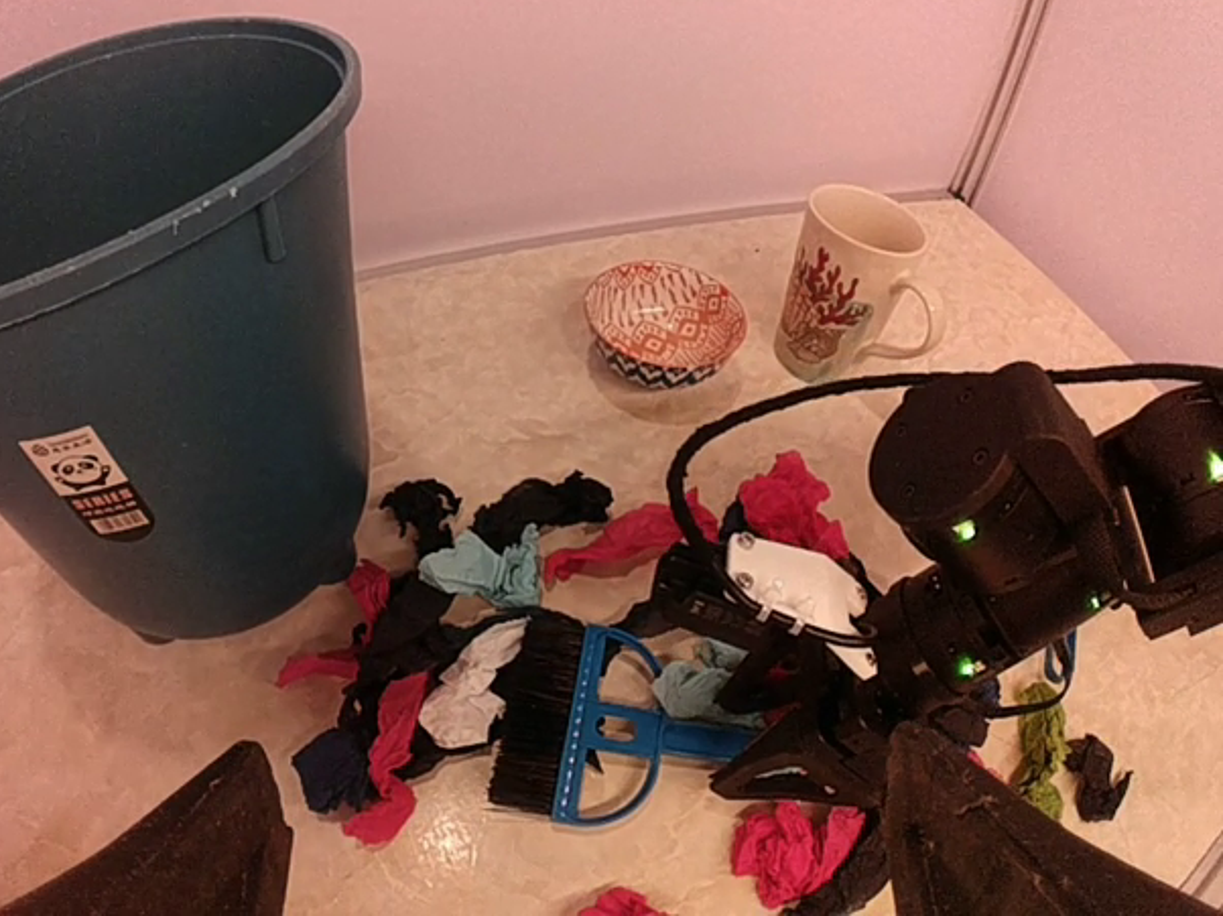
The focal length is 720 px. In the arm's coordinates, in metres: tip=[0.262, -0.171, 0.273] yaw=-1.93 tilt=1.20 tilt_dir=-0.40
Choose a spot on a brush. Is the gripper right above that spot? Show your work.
Brush: pixel (553, 722)
Spot straight below the gripper: (526, 911)
Error right in the image: about 0.011 m
Error up in the image: about 0.095 m
Image right, in the arm's axes = (cos(yaw), sin(yaw)) = (cos(-1.93), sin(-1.93)) = (-0.352, -0.936)
Image up, in the arm's axes = (-sin(yaw), cos(yaw)) = (0.936, -0.352)
Move = error right * image right + error up * image up = 0.011 * (-0.352, -0.936) + 0.095 * (0.936, -0.352) = (0.085, -0.044) m
Target = tip + move = (0.262, -0.171) + (0.085, -0.044) = (0.347, -0.215) m
Distance to move = sqrt(0.085^2 + (-0.044)^2) = 0.096 m
Lined up (within 0.02 m)? 0.096 >= 0.02, so no
